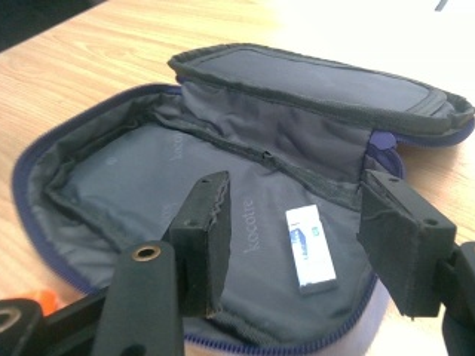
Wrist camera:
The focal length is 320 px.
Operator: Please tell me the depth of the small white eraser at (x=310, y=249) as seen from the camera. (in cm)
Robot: approximately 15.5 centimeters
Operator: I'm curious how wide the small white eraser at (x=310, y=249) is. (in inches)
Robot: approximately 0.6 inches
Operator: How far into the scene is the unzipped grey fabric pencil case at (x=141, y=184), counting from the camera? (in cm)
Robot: approximately 20.8 centimeters
